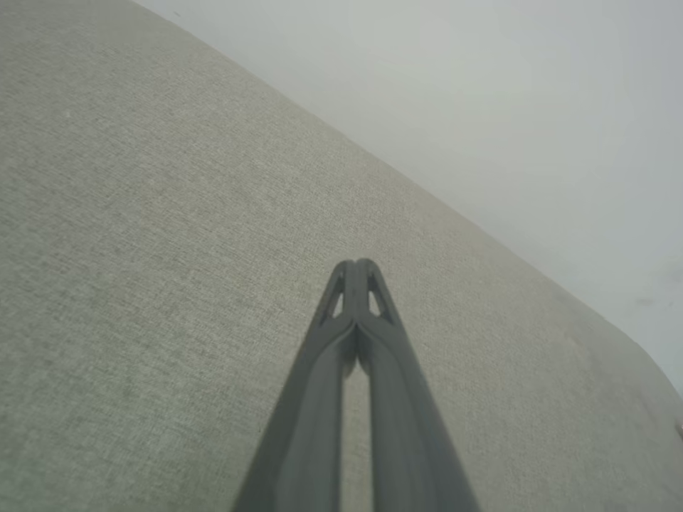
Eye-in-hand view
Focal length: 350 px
**Question:** Which sits closer to the camera, point (605, 251) or point (645, 419), in this frame?
**Answer:** point (645, 419)

**Question:** Point (447, 141) is how far from point (71, 372) in mm? Leave out the unit.
**Answer:** 622

**Question:** Depth-wise, point (447, 141) or point (30, 200): which comes first?
**Answer:** point (30, 200)

**Question:** In this picture, how far from the camera is point (459, 99) in mm? Leave out the unit.
**Answer:** 578

**Question:** So how far is point (30, 200) from point (459, 99) in mm? Leave out the unit.
**Answer:** 589

**Question:** Which one is more in the foreground, point (71, 372) or point (88, 250)?
**Answer:** point (71, 372)

